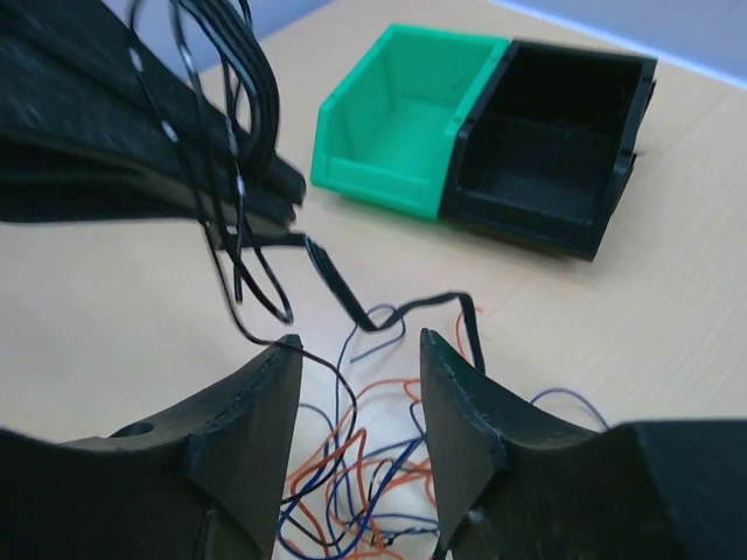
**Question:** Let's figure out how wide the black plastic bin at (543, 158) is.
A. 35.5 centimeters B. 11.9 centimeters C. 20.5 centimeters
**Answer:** B

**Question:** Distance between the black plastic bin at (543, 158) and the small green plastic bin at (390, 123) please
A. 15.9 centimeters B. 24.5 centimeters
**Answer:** A

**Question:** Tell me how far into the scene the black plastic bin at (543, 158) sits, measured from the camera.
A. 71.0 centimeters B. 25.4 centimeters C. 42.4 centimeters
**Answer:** C

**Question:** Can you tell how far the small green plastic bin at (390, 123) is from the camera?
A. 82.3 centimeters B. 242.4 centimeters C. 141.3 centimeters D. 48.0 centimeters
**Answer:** D

